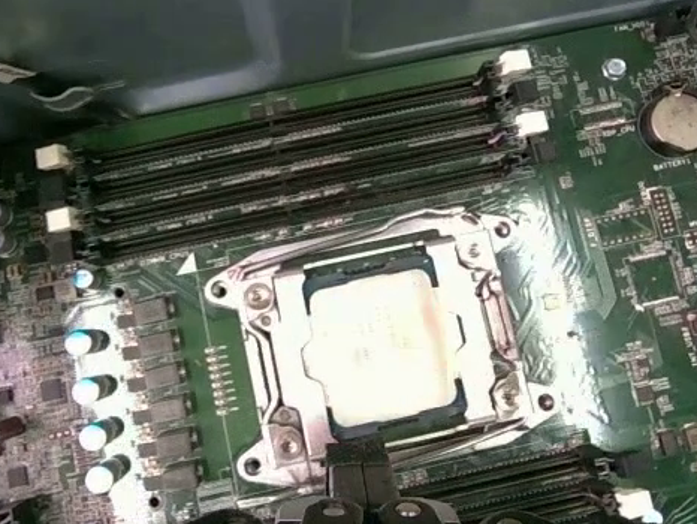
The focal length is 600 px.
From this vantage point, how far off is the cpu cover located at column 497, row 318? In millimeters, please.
189 millimeters.

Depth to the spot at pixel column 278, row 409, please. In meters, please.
0.186 meters.

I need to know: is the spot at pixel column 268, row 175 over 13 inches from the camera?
No.

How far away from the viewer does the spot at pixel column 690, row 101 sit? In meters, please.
0.198 meters.

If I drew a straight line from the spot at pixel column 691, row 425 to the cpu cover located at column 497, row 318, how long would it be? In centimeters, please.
7.1 centimeters.

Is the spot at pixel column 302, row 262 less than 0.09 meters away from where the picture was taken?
No.

